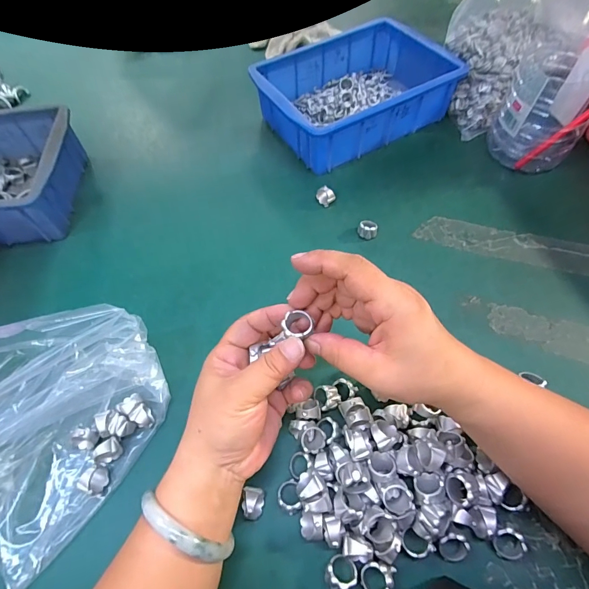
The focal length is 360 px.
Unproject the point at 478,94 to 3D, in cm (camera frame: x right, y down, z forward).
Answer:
(24.1, -26.2, 47.5)

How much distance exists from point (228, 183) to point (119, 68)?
38.1 cm

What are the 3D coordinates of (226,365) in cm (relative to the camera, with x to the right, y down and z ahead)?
(-4.8, 5.0, 25.6)

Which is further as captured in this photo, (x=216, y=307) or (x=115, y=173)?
(x=115, y=173)

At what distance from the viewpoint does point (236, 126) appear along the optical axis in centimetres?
53.2

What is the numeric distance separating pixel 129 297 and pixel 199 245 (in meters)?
0.10

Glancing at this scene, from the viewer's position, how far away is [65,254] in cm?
43.4

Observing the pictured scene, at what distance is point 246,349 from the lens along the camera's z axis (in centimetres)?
26.6

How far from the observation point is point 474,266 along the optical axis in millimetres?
390

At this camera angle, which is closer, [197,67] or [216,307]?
[216,307]

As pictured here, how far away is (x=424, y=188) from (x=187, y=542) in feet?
1.43

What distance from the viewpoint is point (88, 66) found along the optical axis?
65.1 centimetres

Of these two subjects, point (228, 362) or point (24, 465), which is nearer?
point (228, 362)

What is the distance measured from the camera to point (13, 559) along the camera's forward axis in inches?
10.51

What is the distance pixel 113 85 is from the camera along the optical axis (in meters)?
0.62

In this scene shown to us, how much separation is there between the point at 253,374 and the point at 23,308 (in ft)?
1.00

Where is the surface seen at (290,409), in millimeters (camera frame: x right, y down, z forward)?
(-4, 100, 313)

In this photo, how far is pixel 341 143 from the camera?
0.45 meters

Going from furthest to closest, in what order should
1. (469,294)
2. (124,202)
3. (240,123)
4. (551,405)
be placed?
(240,123) > (124,202) > (469,294) > (551,405)

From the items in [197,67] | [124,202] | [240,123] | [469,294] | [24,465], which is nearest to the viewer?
[24,465]

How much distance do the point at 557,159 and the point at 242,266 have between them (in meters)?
0.41

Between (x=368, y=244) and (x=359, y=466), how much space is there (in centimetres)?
23.7

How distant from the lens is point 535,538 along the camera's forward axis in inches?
10.57
